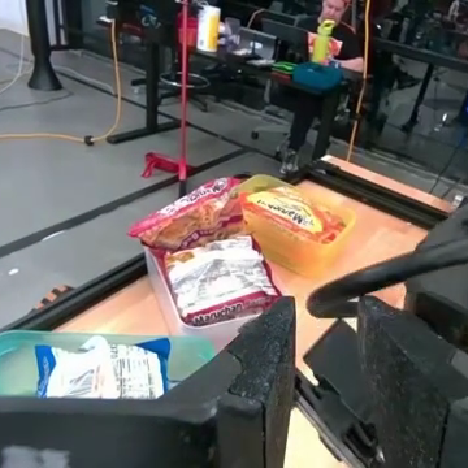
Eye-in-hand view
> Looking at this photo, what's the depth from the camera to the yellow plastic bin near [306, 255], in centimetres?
58.5
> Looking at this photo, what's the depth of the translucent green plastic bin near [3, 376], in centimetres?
37.2
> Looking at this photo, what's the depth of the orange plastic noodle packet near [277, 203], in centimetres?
61.4
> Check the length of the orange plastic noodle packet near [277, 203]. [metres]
0.138
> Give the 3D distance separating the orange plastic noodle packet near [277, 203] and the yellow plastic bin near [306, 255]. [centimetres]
8.9
